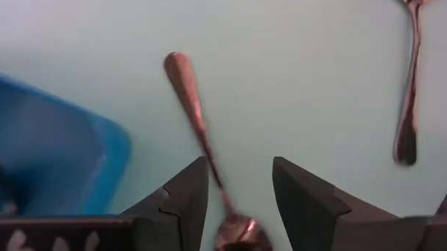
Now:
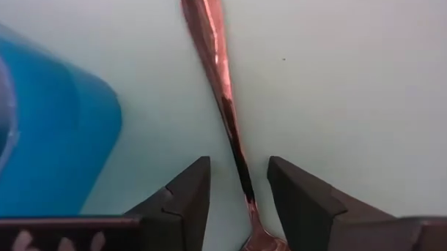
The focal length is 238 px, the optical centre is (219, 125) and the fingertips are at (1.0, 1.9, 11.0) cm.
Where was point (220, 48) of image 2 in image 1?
[194, 95]
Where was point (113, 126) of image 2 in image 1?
[123, 151]
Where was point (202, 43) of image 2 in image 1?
[183, 94]
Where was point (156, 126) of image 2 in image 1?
[155, 148]
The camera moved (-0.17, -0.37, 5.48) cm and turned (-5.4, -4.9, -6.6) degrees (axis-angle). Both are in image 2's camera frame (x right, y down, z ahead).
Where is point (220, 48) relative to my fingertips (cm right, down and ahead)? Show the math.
Match in image 1: (194, 95)
Lens distortion: small
Without the rotation = (194, 95) rotated by (5.4, 4.9, 6.6) degrees = (219, 71)
Disparity in y = 71 - 48 = 23 px
Pixels from centre = 71 - 125 = -54 px
Depth = (focal length * move down - pixels from centre * move ahead) / disparity = (238 * (-0.37) - (-54) * 5.48) / 23 = (-88.06 - (-295.92)) / 23 = 207.86 / 23 = 9.0 cm
Right of the camera = (x - centre x) * depth / focal length = (220 - 219) * 9.0 / 238 = 0.0 cm
Down from the camera = (y - centre y) * depth / focal length = (48 - 125) * 9.0 / 238 = -2.9 cm
Offset = (right, down, depth) - fingertips = (0.0, -2.9, 9.0) - (1.0, 1.9, 11.0) = (-1.0, -4.8, -2.0) cm
Is that point where the fingertips would close? no
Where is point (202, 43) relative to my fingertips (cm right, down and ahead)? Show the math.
Match in image 1: (183, 94)
Lens distortion: small
Without the rotation = (183, 94) rotated by (5.4, 4.9, 6.6) degrees = (208, 68)
Disparity in y = 68 - 43 = 25 px
Pixels from centre = 68 - 125 = -57 px
Depth = (focal length * move down - pixels from centre * move ahead) / disparity = (238 * (-0.37) - (-57) * 5.48) / 25 = (-88.06 - (-312.36)) / 25 = 224.3 / 25 = 9.0 cm
Right of the camera = (x - centre x) * depth / focal length = (202 - 219) * 9.0 / 238 = -0.6 cm
Down from the camera = (y - centre y) * depth / focal length = (43 - 125) * 9.0 / 238 = -3.1 cm
Offset = (right, down, depth) - fingertips = (-0.6, -3.1, 9.0) - (1.0, 1.9, 11.0) = (-1.6, -5.0, -2.0) cm
Is that point where the fingertips would close? no
